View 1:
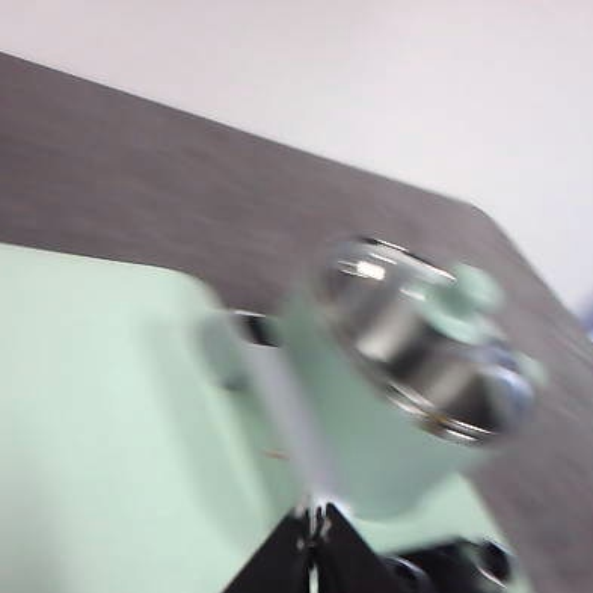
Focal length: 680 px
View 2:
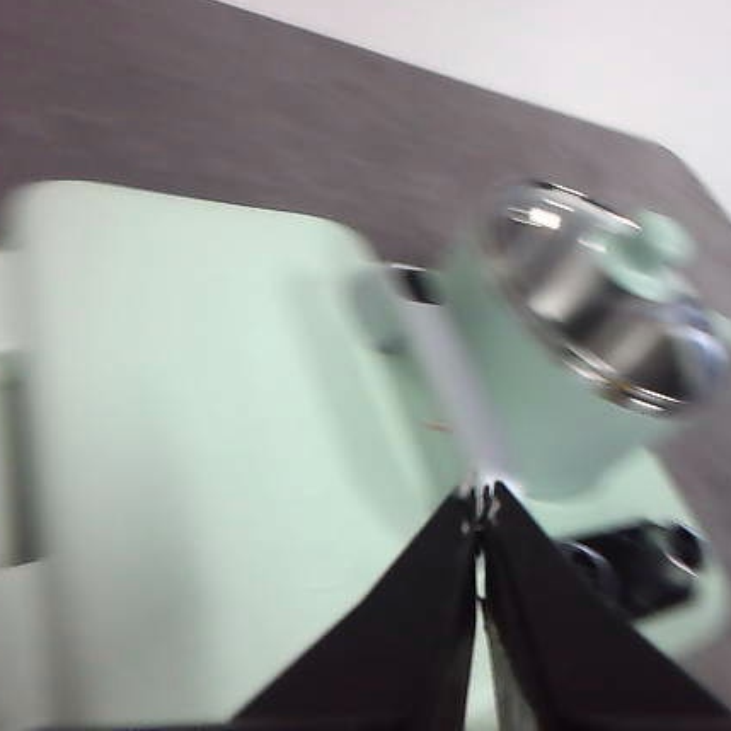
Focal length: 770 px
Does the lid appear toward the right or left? right
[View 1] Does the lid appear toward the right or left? right
